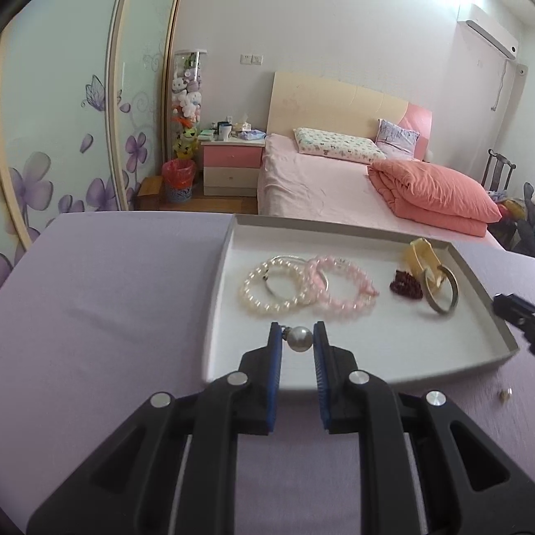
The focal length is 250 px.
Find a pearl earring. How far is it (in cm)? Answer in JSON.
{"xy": [300, 338], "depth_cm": 11.8}
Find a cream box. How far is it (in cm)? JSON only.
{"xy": [422, 257], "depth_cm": 32.5}
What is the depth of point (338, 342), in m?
0.222
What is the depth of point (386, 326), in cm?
24.5
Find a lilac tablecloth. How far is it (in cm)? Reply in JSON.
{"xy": [93, 288], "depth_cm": 21.0}
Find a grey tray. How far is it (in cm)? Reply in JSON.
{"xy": [501, 329], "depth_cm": 23.1}
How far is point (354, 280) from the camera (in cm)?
28.6
